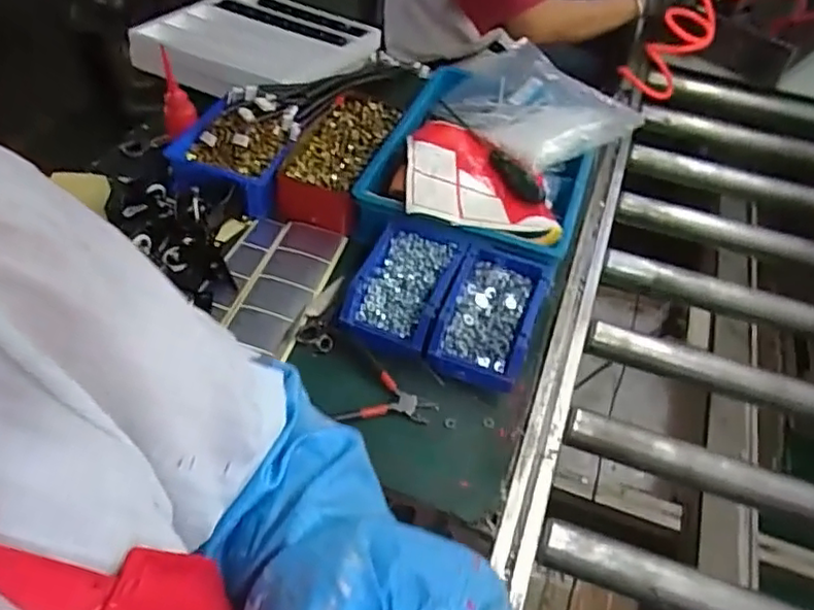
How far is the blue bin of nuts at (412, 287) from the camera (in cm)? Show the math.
Opposite edges: (428, 220), (371, 346)
Physical span ≈ 16.6 cm
Apparent span = √((428 - 371)² + (346 - 220)²) = 138 px
Focal length ≈ 650 px
Depth = focal length · physical span / apparent span = 650 · 16.6 / 138 = 78.2 cm
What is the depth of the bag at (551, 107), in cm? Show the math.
Opposite edges: (461, 62), (602, 146)
Physical span ≈ 25.1 cm
Apparent span = √((602 - 461)² + (146 - 62)²) = 164 px
Depth = focal length · physical span / apparent span = 650 · 25.1 / 164 = 99.5 cm
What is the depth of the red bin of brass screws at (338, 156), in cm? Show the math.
Opposite edges: (361, 96), (304, 223)
Physical span ≈ 20.1 cm
Apparent span = √((361 - 304)² + (223 - 96)²) = 139 px
Depth = focal length · physical span / apparent span = 650 · 20.1 / 139 = 94.0 cm
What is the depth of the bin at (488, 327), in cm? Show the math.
Opposite edges: (509, 253), (465, 383)
Physical span ≈ 16.3 cm
Apparent span = √((509 - 465)² + (383 - 253)²) = 137 px
Depth = focal length · physical span / apparent span = 650 · 16.3 / 137 = 77.3 cm
